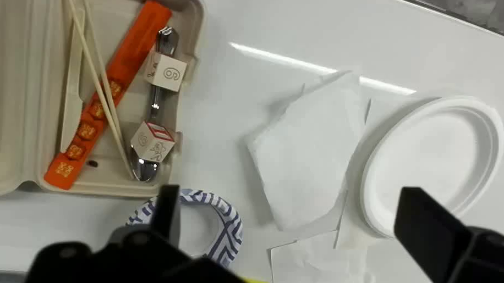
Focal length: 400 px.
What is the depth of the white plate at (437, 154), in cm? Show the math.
True size ≈ 21.5 cm
Edge pixels: (361, 184), (503, 139)
Size in the image = √((503 - 361)² + (184 - 139)²) = 149 px
Distance from the camera = focal length × true size / size in the image = 400 × 21.5 / 149 = 57.7 cm
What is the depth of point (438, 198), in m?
0.61
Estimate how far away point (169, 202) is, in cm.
14.0
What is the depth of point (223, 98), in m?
0.46
